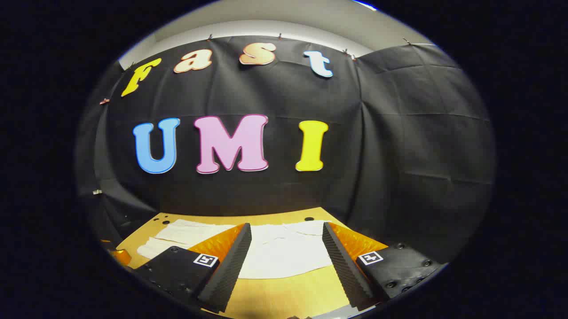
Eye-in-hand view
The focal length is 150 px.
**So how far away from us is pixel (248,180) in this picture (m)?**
approx. 0.70 metres

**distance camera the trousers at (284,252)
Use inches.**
approx. 17 inches

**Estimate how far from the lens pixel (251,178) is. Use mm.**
approx. 703 millimetres

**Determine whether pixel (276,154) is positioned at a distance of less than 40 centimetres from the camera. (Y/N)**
N

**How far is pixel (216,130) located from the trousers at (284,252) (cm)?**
approx. 66 centimetres

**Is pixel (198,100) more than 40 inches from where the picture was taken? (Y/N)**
N

